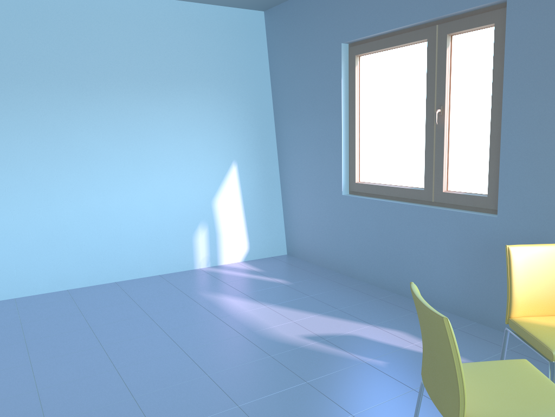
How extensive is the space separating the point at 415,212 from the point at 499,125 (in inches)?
33.5

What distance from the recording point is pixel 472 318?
316 centimetres

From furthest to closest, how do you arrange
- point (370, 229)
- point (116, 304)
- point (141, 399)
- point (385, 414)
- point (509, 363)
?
point (370, 229) > point (116, 304) > point (141, 399) > point (385, 414) > point (509, 363)

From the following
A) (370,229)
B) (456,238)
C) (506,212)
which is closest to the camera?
(506,212)

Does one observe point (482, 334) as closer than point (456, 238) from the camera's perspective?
Yes

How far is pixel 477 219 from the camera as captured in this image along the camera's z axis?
3053mm

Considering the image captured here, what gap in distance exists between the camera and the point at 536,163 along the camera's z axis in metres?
2.69

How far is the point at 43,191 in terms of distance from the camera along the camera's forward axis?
3.86m

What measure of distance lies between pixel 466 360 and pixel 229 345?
1.35 metres

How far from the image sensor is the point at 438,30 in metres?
3.22

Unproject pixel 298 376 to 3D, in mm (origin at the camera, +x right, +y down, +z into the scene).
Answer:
(111, 871, 2503)

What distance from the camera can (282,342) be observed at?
2907 mm

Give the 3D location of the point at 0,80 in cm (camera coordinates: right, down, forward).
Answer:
(-214, -99, 372)

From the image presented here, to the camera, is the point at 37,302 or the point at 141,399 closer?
the point at 141,399

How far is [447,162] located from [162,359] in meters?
2.25

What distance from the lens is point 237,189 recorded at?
4.76m

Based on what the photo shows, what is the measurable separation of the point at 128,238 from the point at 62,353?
1521 mm

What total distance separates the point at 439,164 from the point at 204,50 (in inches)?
99.6

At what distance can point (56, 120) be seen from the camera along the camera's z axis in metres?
3.92

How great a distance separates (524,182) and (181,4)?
3387mm

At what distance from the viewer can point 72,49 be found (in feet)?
13.1

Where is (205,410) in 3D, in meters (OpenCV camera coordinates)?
(-0.33, 0.93, 2.21)

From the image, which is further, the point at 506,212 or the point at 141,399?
the point at 506,212
